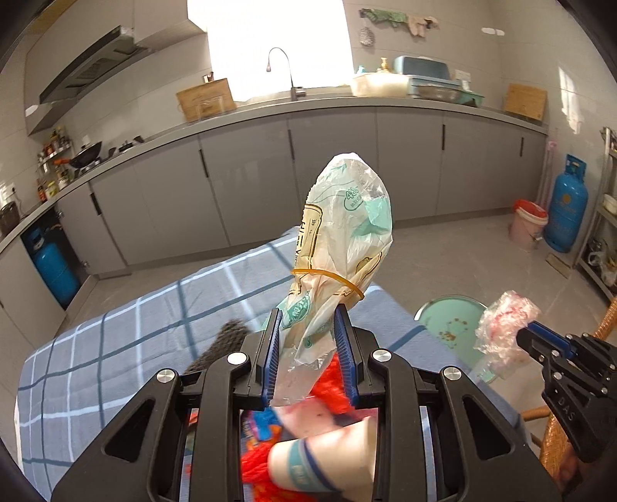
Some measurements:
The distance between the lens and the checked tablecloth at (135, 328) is 33.7 cm.
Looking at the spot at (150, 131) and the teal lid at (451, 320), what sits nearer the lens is the teal lid at (451, 320).
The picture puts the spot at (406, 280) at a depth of 103.3 cm.
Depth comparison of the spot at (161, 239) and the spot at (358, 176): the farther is the spot at (161, 239).
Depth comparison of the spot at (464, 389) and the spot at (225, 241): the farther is the spot at (225, 241).
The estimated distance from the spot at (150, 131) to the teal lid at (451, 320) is 199.4 cm.
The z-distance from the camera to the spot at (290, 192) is 115.9 cm.
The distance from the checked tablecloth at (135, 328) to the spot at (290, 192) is 96.2 cm.
